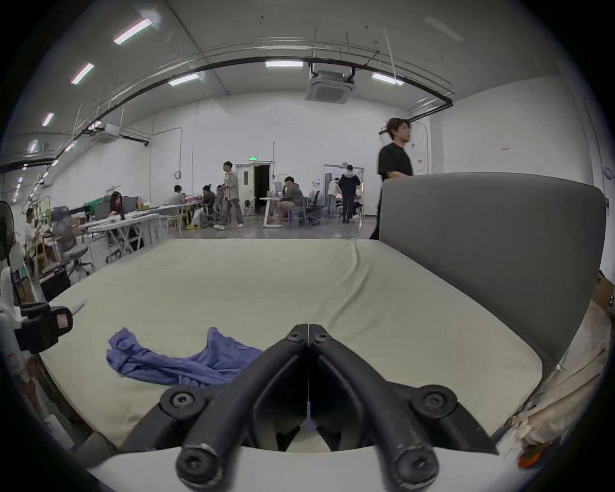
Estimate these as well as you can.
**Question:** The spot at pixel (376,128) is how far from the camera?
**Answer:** 632 cm

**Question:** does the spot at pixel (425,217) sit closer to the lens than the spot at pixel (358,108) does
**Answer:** Yep

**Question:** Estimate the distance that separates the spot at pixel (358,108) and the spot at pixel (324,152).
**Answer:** 261 cm

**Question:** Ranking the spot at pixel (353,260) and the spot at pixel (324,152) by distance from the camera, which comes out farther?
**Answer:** The spot at pixel (324,152)

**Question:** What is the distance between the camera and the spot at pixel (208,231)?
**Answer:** 413 cm

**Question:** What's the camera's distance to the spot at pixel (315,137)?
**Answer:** 633 cm

